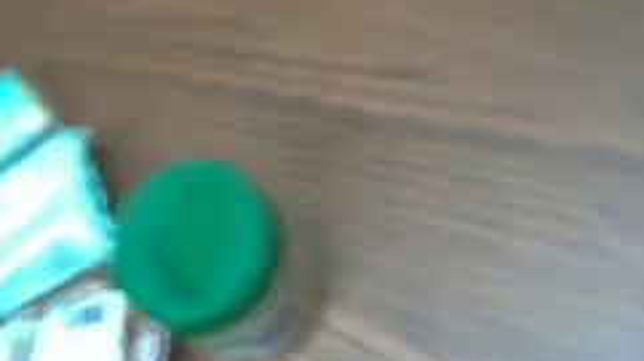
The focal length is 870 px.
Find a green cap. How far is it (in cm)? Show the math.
Pixel: (199, 220)
Edges: (197, 161), (197, 335)
Size in the image = 335 - 161 = 174 px
Physical size ≈ 6.6 cm
Distance from the camera = focal length × physical size / size in the image = 870 × 6.6 / 174 = 33.0 cm
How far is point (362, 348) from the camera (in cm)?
37.7
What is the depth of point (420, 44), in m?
0.437
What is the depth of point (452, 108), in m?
0.416
